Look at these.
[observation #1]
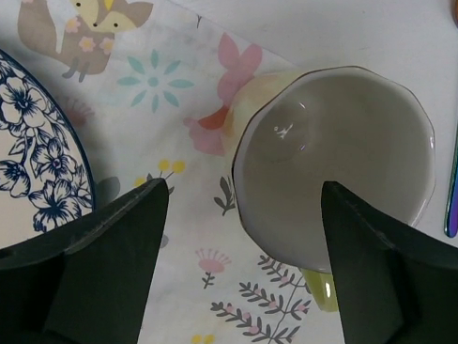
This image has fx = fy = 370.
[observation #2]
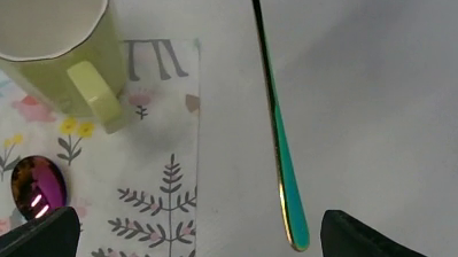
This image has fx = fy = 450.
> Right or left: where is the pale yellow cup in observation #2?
left
